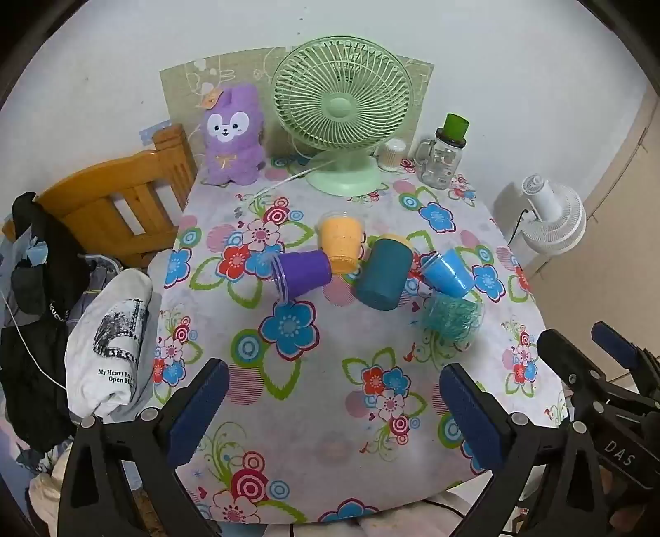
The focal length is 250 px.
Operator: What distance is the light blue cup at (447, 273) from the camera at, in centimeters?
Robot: About 36.1 centimeters.
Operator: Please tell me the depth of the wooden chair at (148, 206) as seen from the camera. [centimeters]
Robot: About 54.8 centimeters.
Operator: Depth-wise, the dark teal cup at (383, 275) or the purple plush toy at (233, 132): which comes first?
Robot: The dark teal cup.
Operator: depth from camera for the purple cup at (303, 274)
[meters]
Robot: About 0.336 meters.
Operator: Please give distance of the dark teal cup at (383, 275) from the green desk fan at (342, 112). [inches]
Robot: About 9.7 inches.
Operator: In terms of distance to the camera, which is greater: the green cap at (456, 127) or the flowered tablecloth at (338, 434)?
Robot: The green cap.
